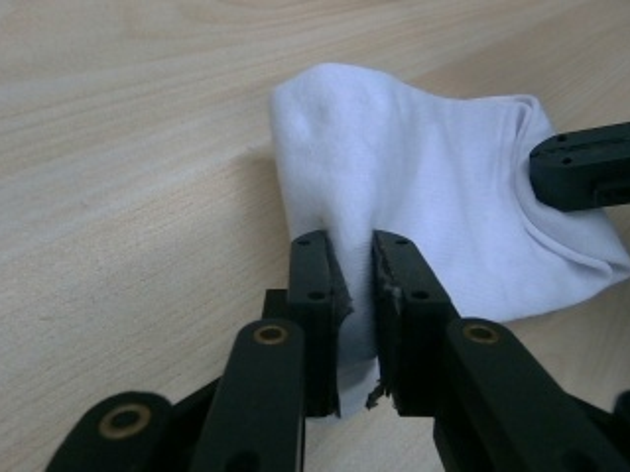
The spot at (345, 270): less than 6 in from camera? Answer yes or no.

yes

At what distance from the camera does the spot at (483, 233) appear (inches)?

about 5.6 in

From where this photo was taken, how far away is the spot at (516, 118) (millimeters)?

about 170 mm

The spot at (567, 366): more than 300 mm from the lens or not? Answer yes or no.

no

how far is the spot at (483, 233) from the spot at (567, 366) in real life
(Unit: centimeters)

about 7.6 cm

